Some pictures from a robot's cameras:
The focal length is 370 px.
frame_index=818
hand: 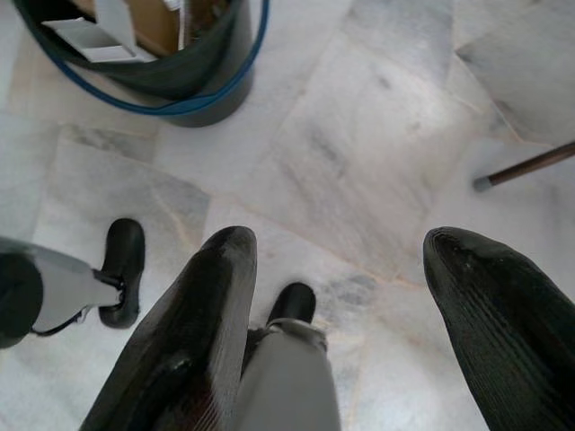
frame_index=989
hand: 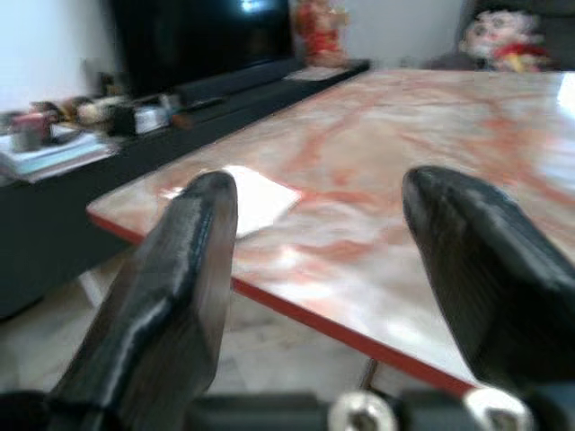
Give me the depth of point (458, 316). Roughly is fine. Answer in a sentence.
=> In camera coordinates, point (458, 316) has a depth of 74 mm.
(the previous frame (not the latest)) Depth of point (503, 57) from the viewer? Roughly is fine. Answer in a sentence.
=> The camera sees point (503, 57) at a depth of 674 mm.
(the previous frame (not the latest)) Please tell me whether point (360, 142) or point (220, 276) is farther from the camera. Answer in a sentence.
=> Out of point (360, 142) and point (220, 276), the one further from the camera is point (360, 142).
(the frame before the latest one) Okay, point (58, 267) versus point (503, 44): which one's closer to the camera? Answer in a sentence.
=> Weighing point (58, 267) against point (503, 44) for camera distance, the nearer is point (58, 267).
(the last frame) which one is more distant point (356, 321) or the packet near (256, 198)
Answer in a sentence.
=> Seen from the camera, of point (356, 321) and the packet near (256, 198) the further one is the packet near (256, 198).
